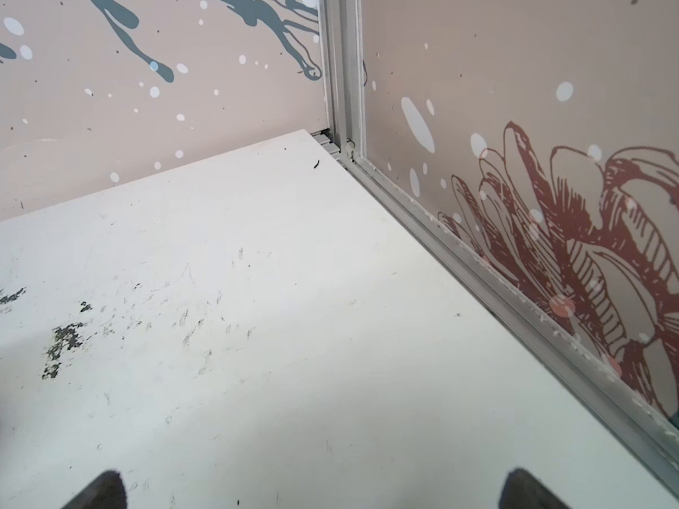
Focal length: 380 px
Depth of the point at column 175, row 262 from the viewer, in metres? 0.32 metres.
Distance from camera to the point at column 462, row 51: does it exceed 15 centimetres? Yes.
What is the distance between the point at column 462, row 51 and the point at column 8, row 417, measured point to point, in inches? 16 inches.
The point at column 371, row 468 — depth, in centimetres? 19 centimetres.
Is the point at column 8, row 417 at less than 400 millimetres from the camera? Yes.
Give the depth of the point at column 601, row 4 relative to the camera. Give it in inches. 8 inches.
